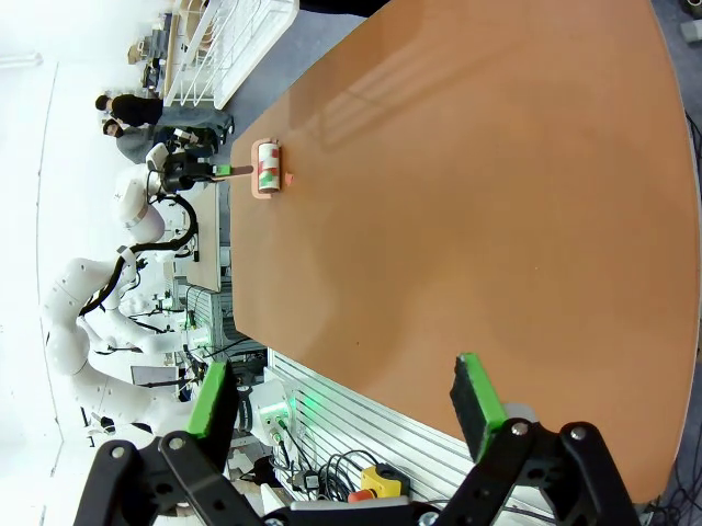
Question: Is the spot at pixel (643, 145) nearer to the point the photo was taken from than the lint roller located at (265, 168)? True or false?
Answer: true

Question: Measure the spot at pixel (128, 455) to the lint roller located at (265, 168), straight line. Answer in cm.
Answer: 84.9 cm

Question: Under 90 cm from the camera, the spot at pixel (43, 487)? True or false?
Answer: false

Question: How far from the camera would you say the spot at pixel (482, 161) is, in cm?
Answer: 41.1 cm

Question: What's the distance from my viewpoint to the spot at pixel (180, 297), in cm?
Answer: 259.2 cm

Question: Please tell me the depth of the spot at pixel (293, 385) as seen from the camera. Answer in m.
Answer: 1.097 m

